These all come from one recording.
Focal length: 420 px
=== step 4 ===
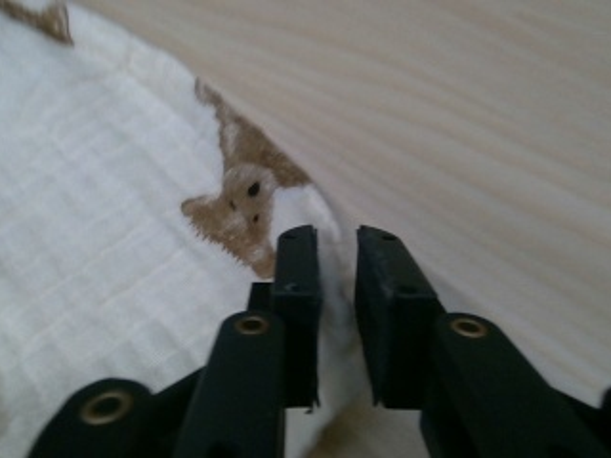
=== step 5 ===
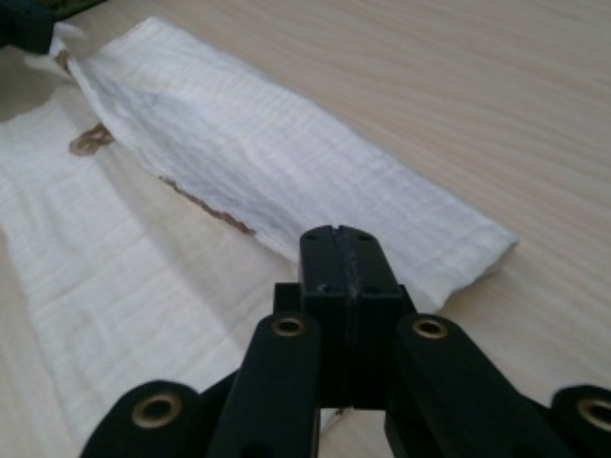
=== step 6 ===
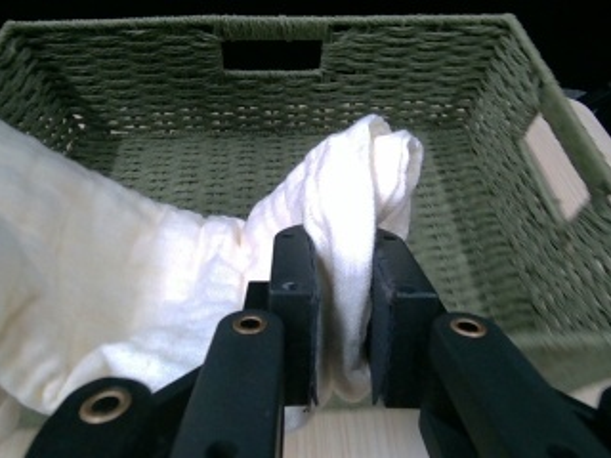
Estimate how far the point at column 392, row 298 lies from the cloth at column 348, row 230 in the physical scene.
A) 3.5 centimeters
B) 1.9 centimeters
B) 1.9 centimeters
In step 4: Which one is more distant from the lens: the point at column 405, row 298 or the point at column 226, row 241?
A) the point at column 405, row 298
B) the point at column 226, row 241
B) the point at column 226, row 241
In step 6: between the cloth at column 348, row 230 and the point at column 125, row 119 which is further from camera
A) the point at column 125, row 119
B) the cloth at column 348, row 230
A) the point at column 125, row 119
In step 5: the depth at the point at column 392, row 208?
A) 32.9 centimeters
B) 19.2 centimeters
B) 19.2 centimeters
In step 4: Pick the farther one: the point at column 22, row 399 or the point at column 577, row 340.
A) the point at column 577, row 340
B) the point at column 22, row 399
A) the point at column 577, row 340
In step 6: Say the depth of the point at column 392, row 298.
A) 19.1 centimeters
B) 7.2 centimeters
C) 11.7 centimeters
B) 7.2 centimeters
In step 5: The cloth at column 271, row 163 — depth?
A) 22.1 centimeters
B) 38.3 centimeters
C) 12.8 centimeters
A) 22.1 centimeters
